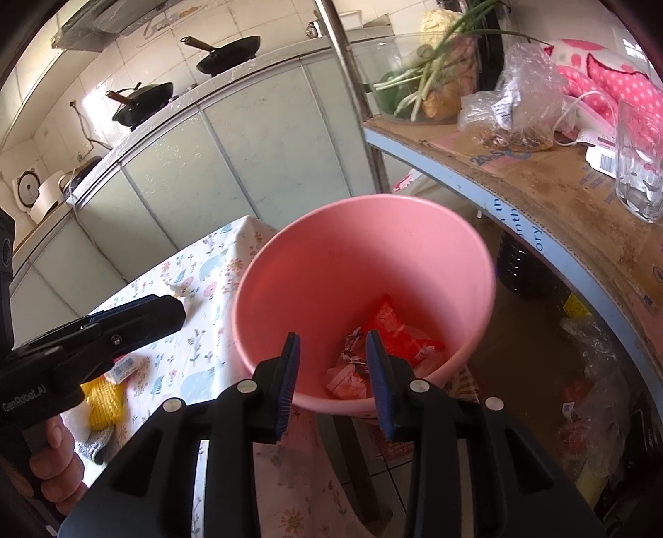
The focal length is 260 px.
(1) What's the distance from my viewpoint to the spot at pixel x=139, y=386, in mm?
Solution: Depth: 205 millimetres.
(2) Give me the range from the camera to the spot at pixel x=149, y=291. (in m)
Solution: Roughly 0.324 metres from the viewpoint.
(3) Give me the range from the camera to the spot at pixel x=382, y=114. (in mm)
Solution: 383 millimetres or so.
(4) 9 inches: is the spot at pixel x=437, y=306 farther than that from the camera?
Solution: yep
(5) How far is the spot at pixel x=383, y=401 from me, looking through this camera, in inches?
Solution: The spot at pixel x=383, y=401 sits about 3.1 inches away.
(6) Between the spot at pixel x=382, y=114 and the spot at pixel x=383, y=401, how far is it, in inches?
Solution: They're about 17.7 inches apart.
